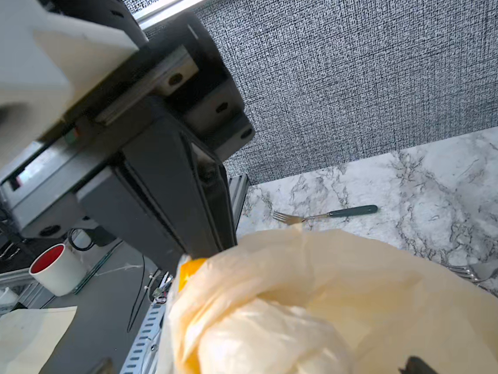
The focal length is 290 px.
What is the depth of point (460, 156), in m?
0.553
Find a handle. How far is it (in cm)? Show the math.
Location: (365, 209)
Opposite edges: (327, 215), (378, 208)
Size in pixels = sqrt((378 - 327)^2 + (215 - 208)^2) = 51 px
Real size ≈ 9.1 cm
Depth = focal length * real size / size in pixels = 290 * 9.1 / 51 = 51.7 cm
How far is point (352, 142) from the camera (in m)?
0.713
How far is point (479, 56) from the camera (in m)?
0.573
